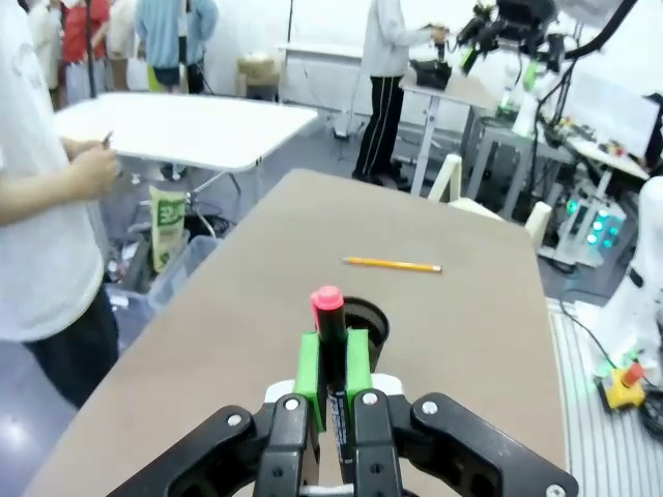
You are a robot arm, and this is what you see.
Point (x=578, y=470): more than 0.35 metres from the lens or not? yes
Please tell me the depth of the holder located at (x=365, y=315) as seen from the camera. 0.44 metres
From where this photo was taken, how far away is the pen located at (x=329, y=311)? 0.13 metres
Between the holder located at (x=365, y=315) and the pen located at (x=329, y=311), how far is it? 0.32 metres
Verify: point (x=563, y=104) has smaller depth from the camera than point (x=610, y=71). yes
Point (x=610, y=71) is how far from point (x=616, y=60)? 0.15 metres
